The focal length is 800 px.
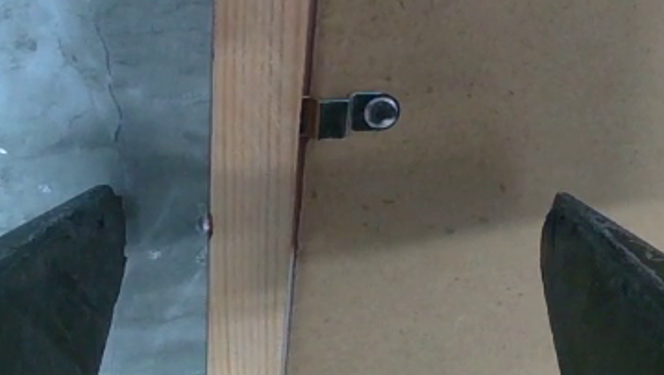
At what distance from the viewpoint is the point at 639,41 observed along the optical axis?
152 millimetres

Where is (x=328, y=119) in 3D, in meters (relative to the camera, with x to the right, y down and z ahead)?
(-0.001, -0.013, 0.151)

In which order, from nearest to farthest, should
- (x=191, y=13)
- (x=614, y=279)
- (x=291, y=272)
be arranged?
(x=614, y=279) < (x=191, y=13) < (x=291, y=272)

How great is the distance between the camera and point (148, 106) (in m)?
0.145

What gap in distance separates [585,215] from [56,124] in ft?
0.304

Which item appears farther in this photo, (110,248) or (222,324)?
(222,324)

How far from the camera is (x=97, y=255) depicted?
0.135m

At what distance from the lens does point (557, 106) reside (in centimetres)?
15.8

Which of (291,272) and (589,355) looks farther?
(291,272)

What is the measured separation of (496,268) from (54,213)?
0.095 metres

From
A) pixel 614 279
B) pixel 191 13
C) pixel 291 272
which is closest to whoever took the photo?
pixel 614 279

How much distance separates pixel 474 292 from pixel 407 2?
0.233 ft

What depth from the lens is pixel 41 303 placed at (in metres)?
0.113

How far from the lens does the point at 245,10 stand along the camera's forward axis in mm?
137

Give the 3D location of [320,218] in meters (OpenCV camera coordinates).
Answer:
(-0.002, 0.006, 0.163)

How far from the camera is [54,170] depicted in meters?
0.149

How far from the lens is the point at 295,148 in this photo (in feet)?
0.504

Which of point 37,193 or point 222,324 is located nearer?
point 37,193

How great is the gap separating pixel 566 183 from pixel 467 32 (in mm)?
43

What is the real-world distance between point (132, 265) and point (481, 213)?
0.072 metres

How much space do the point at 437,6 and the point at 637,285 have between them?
0.066m

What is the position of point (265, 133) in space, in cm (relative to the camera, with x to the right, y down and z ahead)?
(-1.2, -1.0, 15.1)

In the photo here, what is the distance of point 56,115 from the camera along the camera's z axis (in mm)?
143
